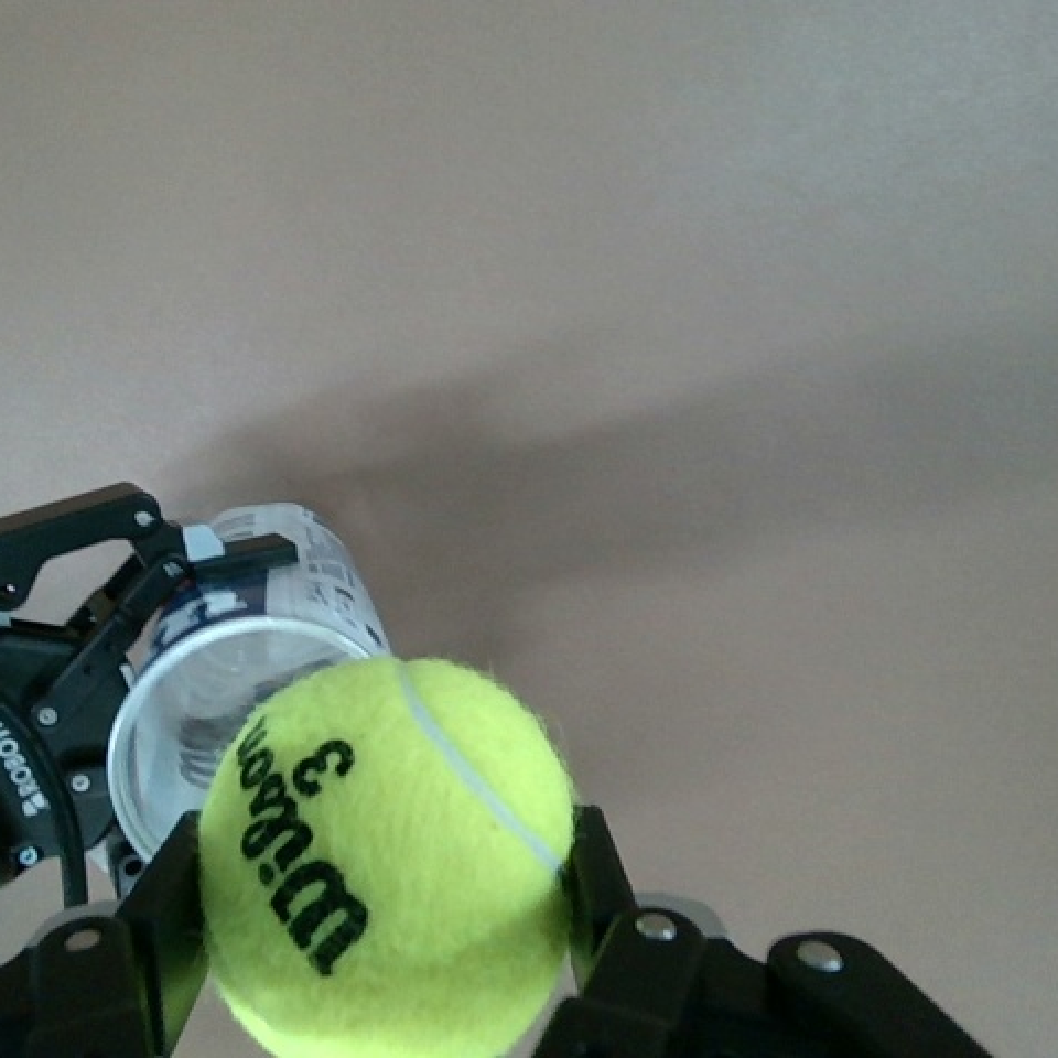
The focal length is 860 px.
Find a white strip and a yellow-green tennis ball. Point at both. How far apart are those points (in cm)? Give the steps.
White strip: at (426, 721), depth ≈ 13.5 cm
Yellow-green tennis ball: at (386, 836), depth ≈ 12.2 cm
Difference across the image ≈ 1.5 cm
Depth difference = 13.5 − 12.2 = 1.3 cm
Straight-line distance = √(difference across the image² + depth difference²) = √(1.5² + 1.3²) = 2.0 cm
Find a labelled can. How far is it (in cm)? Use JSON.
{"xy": [234, 640], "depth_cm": 22.9}
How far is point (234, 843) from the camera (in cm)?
12.7
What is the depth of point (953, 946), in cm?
42.6
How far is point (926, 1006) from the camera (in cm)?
9.5
